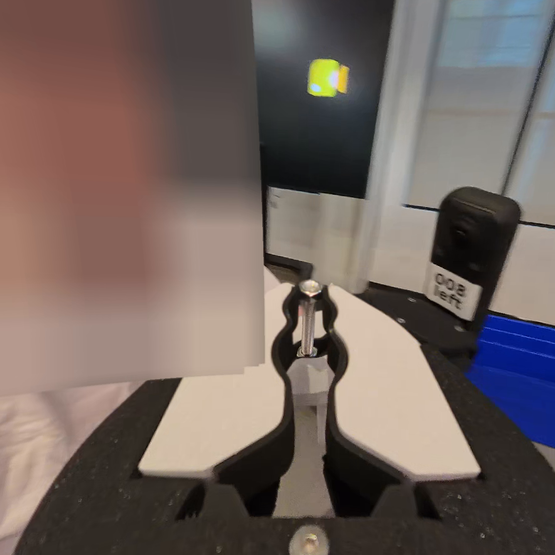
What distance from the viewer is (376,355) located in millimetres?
86

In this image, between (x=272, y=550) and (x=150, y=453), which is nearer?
(x=272, y=550)

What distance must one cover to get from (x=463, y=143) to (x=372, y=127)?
140.1cm

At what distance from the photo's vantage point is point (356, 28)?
1484mm

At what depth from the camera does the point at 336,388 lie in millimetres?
77

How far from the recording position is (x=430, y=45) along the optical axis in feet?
7.96

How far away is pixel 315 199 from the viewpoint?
3162 millimetres

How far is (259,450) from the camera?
0.06 metres

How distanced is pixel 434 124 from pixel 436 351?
9.821 ft

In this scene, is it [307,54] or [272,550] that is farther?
[307,54]

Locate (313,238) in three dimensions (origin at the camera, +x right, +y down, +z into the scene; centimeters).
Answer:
(38.2, -34.3, 325.1)

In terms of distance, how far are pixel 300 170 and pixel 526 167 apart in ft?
5.80

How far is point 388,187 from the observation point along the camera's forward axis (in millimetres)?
2782

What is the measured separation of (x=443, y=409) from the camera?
0.225 feet

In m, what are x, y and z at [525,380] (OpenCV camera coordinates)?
(0.328, 0.137, 0.392)

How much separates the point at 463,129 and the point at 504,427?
2985 millimetres

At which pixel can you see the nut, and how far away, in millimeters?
(309, 288), 138 millimeters
